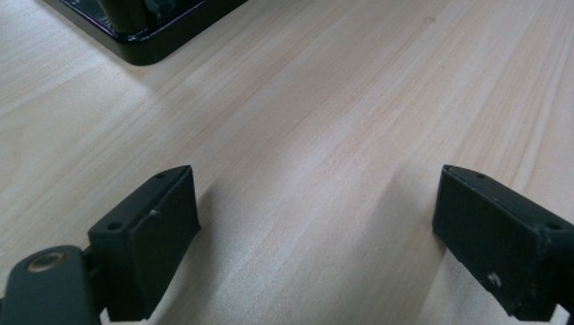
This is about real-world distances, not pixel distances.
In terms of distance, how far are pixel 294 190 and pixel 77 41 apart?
0.134 meters

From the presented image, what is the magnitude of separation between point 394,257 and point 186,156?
8.4cm

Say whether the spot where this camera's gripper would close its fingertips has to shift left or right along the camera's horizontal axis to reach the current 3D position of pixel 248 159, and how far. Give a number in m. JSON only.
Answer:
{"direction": "left", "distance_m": 0.025}

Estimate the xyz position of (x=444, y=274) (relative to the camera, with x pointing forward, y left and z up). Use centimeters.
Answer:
(9.5, -5.1, -3.6)

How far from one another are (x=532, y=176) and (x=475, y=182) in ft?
0.185

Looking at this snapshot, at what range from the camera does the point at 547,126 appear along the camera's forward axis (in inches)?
4.80

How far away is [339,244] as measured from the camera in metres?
0.099

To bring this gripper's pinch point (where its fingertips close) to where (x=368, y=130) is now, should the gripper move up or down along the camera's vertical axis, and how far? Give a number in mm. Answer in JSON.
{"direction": "up", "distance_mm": 21}

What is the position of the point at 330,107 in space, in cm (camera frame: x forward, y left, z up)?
(12.6, -1.9, 2.4)

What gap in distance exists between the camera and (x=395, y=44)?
0.145 m

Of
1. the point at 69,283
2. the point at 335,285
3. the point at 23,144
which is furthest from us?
the point at 23,144

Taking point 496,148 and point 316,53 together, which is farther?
point 316,53

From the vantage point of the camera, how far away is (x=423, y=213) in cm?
10.4

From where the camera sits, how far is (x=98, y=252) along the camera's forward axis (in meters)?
0.060

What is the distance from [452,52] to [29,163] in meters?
0.191

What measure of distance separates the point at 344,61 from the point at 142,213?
0.112m

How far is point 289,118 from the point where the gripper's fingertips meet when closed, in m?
0.029

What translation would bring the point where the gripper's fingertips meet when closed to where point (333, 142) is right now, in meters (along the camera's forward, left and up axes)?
(0.004, -0.009, 0.015)

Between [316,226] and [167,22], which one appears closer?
[316,226]

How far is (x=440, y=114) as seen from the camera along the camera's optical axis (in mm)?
125

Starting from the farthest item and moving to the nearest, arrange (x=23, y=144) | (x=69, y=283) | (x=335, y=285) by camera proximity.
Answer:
(x=23, y=144) > (x=335, y=285) > (x=69, y=283)

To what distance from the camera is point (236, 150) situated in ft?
0.380

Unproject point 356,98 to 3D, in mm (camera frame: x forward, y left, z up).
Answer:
(129, -30, 28)

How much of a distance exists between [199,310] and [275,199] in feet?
0.140

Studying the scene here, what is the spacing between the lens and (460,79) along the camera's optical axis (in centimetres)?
13.4

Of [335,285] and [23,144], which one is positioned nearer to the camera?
[335,285]

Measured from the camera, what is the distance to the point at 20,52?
0.141 metres
